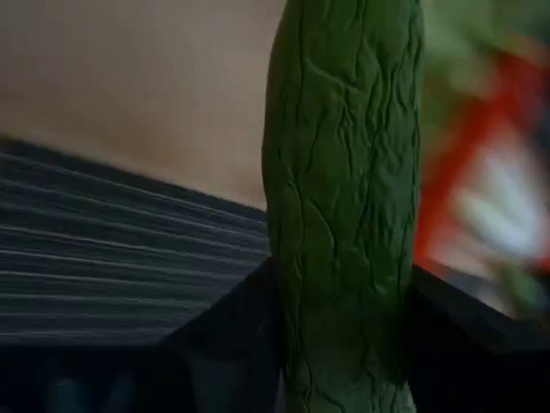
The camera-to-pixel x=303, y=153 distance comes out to 7.3 centimeters.
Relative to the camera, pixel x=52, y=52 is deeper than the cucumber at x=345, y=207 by 3.8 centimeters.
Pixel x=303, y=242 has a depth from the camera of 7.5 centimeters.
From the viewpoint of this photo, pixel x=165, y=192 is 14.4 centimeters away.
